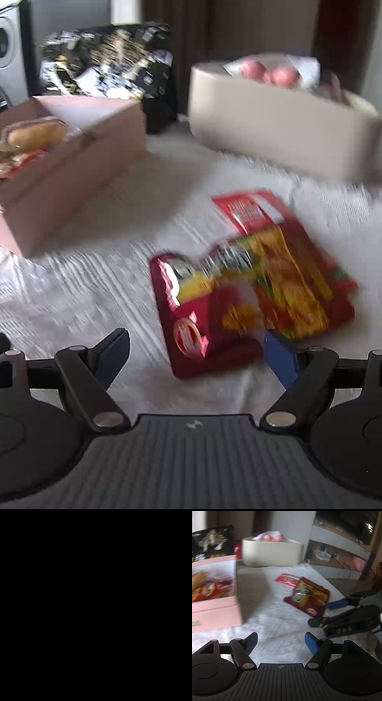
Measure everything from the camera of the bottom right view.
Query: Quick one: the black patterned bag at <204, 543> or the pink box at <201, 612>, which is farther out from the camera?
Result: The black patterned bag, I'd say.
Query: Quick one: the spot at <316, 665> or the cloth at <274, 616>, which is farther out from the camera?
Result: The cloth at <274, 616>, I'd say.
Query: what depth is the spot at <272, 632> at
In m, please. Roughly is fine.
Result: About 0.19 m from the camera.
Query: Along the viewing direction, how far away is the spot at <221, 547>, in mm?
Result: 277 mm or so.
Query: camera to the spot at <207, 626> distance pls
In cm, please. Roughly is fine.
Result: Its depth is about 15 cm.
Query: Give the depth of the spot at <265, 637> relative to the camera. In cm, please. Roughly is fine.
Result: I'd say 18 cm.
